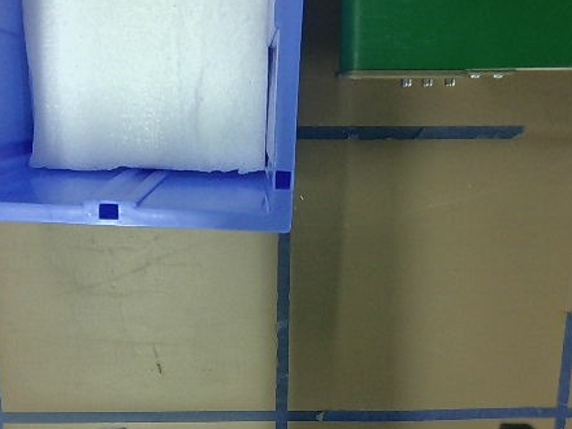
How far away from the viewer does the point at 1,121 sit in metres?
0.385

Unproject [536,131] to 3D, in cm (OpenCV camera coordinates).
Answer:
(19.3, -6.4, 47.6)

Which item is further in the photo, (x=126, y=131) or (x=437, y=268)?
(x=437, y=268)

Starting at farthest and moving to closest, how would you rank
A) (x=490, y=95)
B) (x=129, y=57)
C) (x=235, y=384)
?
(x=235, y=384) > (x=490, y=95) > (x=129, y=57)

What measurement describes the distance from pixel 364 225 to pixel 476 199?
9.0 centimetres

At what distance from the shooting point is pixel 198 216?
0.337 m

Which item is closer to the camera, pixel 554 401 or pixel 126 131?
pixel 126 131

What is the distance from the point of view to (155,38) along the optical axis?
1.345 feet

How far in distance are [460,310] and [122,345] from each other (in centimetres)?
27.9

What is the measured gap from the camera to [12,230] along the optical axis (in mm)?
465

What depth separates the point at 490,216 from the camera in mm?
487

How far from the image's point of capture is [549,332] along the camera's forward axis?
50.9 cm

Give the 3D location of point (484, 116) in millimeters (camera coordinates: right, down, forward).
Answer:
(152, -75, 470)

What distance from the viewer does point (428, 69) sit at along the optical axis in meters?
0.388

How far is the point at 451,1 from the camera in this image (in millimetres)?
381

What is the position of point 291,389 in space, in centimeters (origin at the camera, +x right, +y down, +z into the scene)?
(0.5, 14.7, 50.5)

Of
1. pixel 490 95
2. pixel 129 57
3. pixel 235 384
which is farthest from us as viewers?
pixel 235 384

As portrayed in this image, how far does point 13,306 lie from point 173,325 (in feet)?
0.424

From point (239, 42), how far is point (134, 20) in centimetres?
7.2

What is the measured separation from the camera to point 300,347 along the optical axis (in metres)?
0.498

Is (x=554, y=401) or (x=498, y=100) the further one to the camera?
(x=554, y=401)

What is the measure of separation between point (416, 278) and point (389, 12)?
21.5 cm

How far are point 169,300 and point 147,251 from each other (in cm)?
4.4
